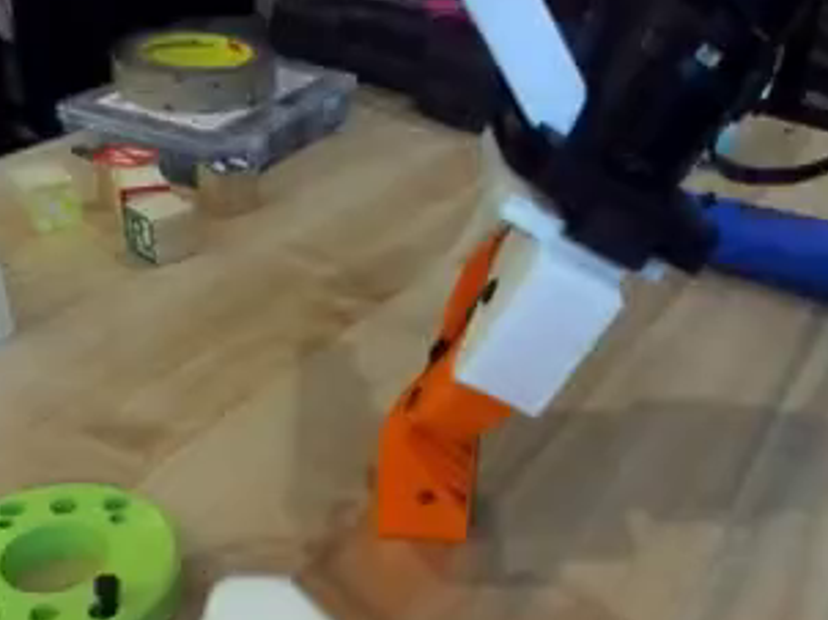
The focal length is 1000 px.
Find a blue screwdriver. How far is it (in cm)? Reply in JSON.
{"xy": [796, 253], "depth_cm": 61.5}
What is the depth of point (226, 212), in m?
0.644
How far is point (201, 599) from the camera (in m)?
0.382
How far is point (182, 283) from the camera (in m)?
0.571
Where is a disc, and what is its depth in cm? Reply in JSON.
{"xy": [53, 569], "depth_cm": 38.1}
